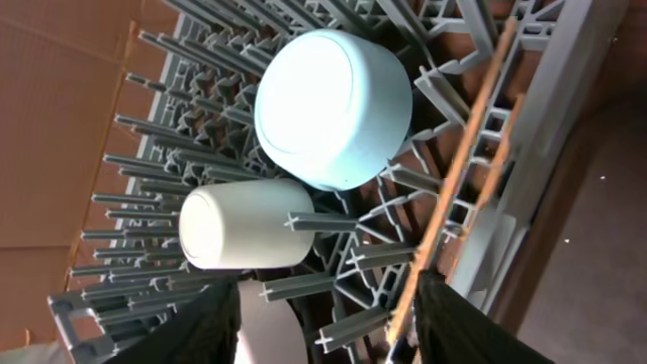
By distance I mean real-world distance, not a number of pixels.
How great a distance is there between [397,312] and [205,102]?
0.31 meters

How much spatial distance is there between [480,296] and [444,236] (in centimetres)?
5.9

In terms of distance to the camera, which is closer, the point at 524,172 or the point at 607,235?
the point at 524,172

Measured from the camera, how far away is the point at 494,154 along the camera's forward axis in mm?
220

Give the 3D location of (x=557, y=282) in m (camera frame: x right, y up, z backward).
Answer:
(0.147, -0.063, -0.202)

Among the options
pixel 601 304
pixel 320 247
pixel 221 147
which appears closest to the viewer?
pixel 601 304

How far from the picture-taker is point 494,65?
22.1cm

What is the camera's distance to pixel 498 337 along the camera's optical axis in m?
0.06

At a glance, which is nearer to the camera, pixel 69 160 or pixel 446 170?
pixel 446 170

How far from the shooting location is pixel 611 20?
0.19 meters

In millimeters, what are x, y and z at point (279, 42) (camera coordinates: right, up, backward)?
(-45, 151, -359)

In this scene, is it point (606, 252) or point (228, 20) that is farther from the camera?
point (228, 20)

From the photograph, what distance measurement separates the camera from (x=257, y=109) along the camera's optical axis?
248 mm

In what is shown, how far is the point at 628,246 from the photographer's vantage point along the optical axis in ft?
0.61

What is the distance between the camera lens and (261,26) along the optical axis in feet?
1.25

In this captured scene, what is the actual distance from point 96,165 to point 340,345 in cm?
67.0

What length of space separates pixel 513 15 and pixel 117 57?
684mm

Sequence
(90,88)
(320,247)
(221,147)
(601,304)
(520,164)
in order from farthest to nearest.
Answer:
(90,88) > (221,147) > (320,247) > (601,304) > (520,164)

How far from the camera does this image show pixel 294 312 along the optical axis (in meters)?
0.27

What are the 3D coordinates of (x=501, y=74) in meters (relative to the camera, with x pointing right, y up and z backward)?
(0.122, 0.071, -0.219)

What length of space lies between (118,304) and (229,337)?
468mm

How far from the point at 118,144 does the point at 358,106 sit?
0.59 meters

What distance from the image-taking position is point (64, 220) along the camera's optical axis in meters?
0.65
